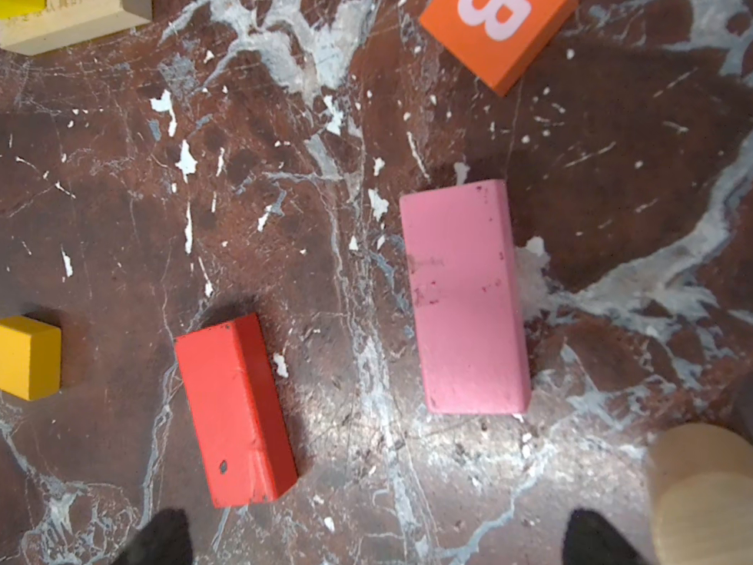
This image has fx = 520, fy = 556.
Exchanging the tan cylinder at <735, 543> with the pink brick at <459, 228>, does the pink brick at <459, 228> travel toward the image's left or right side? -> right
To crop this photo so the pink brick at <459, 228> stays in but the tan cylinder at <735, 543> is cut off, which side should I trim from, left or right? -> right
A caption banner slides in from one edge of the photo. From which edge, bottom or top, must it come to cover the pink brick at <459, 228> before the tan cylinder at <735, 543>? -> top
